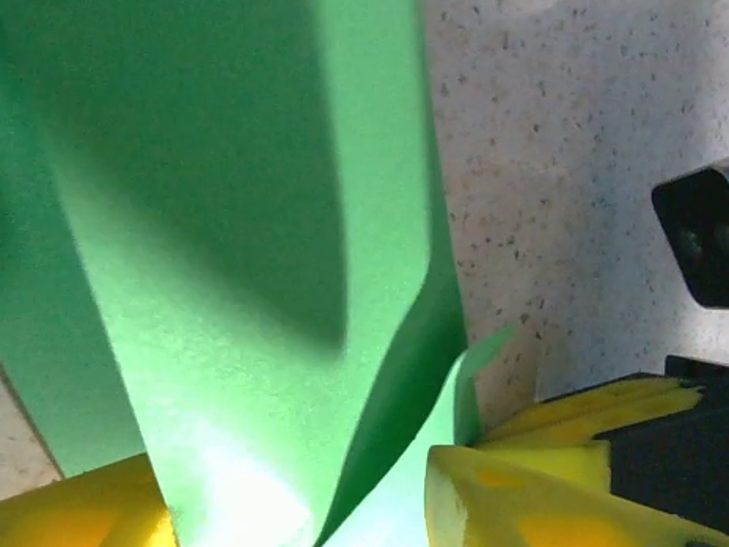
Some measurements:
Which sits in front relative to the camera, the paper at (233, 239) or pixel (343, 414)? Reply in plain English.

The nearer one is the paper at (233, 239).

